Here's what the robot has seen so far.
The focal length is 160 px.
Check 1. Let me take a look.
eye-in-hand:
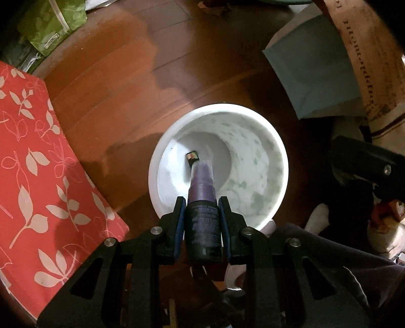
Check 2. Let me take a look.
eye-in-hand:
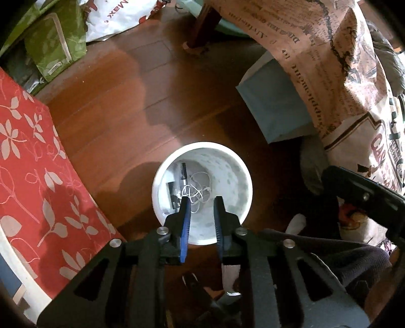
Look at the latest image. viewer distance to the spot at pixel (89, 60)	0.34 metres
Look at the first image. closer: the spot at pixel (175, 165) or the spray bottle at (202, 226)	the spray bottle at (202, 226)
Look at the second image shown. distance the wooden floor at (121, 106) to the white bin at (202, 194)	0.35 metres
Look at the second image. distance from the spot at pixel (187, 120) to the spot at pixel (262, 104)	0.25 metres
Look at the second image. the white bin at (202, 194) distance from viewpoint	0.42 metres
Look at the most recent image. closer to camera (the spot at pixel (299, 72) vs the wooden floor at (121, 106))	the spot at pixel (299, 72)
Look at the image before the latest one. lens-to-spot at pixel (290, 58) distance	0.30 metres
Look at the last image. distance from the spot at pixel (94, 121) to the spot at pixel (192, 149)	0.33 metres
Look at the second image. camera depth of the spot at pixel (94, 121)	0.36 metres
